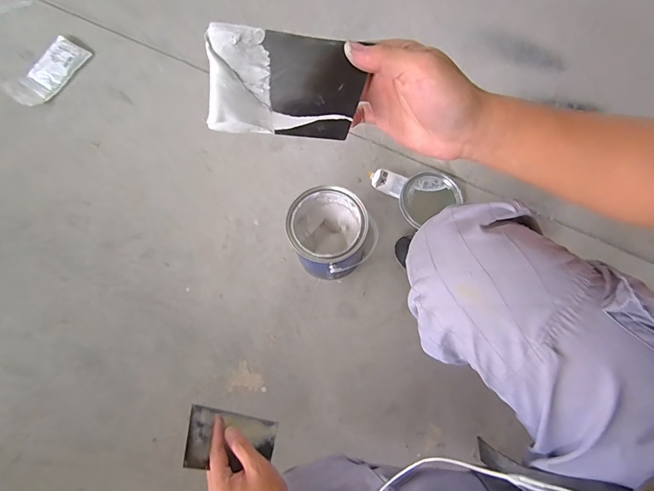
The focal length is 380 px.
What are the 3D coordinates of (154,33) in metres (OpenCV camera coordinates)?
(-0.460, -0.567, 1.004)

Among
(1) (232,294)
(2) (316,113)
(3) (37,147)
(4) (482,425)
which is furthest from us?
(3) (37,147)

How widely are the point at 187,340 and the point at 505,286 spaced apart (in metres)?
0.650

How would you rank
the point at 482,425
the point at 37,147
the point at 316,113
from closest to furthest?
the point at 316,113 < the point at 482,425 < the point at 37,147

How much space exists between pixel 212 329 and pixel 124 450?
0.888ft

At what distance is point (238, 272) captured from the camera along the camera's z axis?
810mm

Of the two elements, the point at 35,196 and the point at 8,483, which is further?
the point at 35,196

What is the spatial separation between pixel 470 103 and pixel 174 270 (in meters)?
0.711

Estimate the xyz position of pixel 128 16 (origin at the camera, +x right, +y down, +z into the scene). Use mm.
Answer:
(-539, -622, 1022)

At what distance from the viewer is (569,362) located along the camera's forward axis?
0.310 m

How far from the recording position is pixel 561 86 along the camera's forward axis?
0.941m

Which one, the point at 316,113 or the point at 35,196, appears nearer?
the point at 316,113

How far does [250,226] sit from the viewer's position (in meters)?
0.840

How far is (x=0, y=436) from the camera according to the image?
729 mm

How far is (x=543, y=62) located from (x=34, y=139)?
4.146ft

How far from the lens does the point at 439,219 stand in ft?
1.207

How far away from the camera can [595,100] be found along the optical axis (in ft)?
2.982

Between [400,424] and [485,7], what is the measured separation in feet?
3.242

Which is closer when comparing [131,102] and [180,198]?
[180,198]

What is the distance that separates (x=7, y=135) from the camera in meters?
0.916

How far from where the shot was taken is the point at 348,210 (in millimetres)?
759

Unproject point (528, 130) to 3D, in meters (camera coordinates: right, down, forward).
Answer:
(0.159, -0.091, 0.298)

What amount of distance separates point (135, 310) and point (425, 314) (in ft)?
2.209
